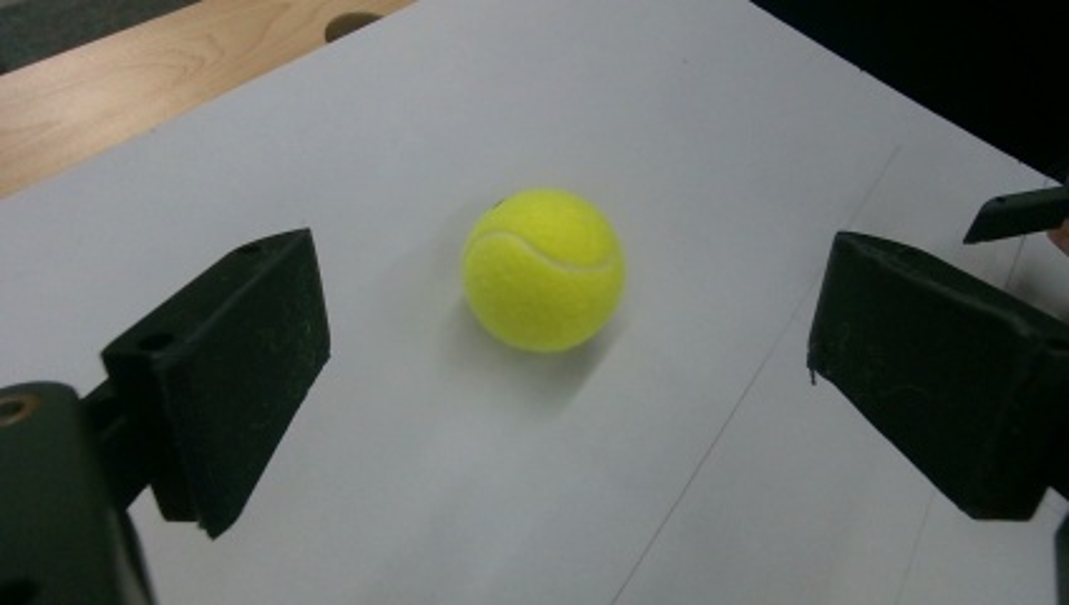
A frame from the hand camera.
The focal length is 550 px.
How far away does the tennis ball sit from the point where this was shot in mm? Roughly is fine. Write numbers in words.
Answer:
One hundred ninety-nine millimetres.
Please work out how wide the tennis ball is. Measure in mm. Roughly is fine. Write numbers in words.
Answer:
Sixty-three millimetres.
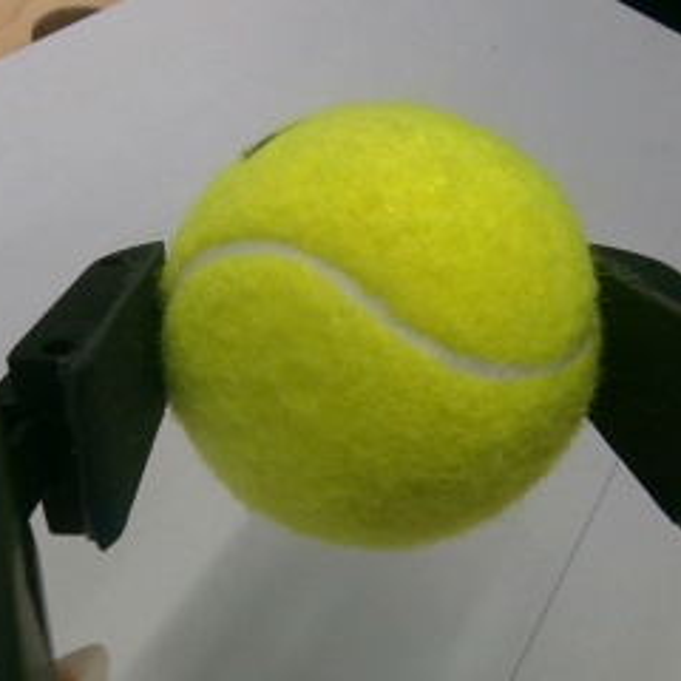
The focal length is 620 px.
How far away does the tennis ball sit from the point where this was shot in mm? Roughly is fine. Write numbers in words.
Answer:
Seventy-nine millimetres.
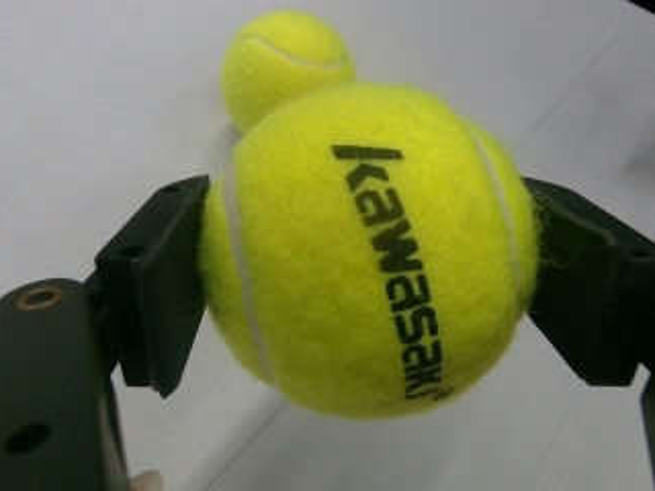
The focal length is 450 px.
How far away does the yellow-green tennis ball at (369, 244) sit from the point where this was shot in mm? Roughly is fine. Write numbers in words.
Answer:
Seventy-six millimetres.
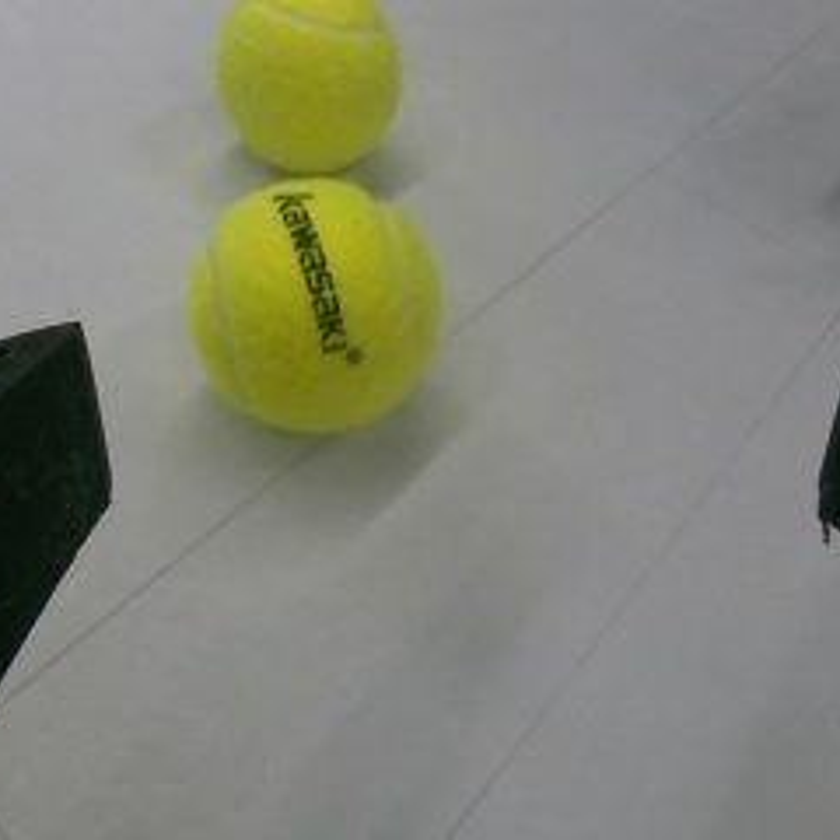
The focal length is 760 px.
How far away does the tennis ball at (316, 292) sit from the point where this was shot in mm? Roughly is fine. Write numbers in words.
Answer:
One hundred seventy-four millimetres.
